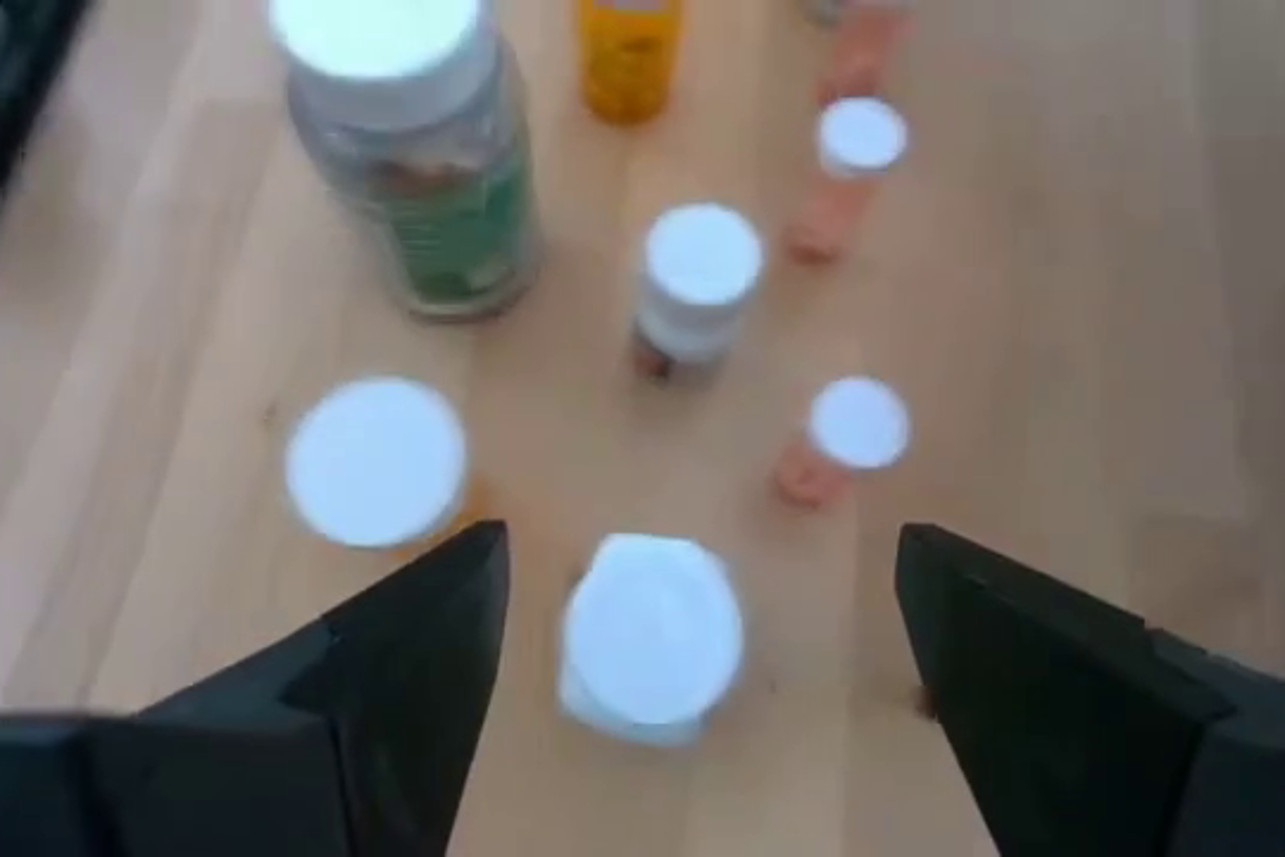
Q1. If the small pinkish bottle at 860,129 is pushed straight away from the white cap at 379,439, which way does the small pinkish bottle at 860,129 slide in the image, right or left?
A1. Right.

Q2. In pixel coordinates with the origin at the top-left and y increasing downward, which has the smaller y value: the white cap at 379,439 or the white bottle at 655,615?
A2. The white cap.

Q3. If a tracker's offset is estimated x minus true x (rightward positive), and it put the estimate on the white bottle at 655,615 when the truth was the small pinkish bottle at 860,129, is the offset positive or negative?
A3. Negative.

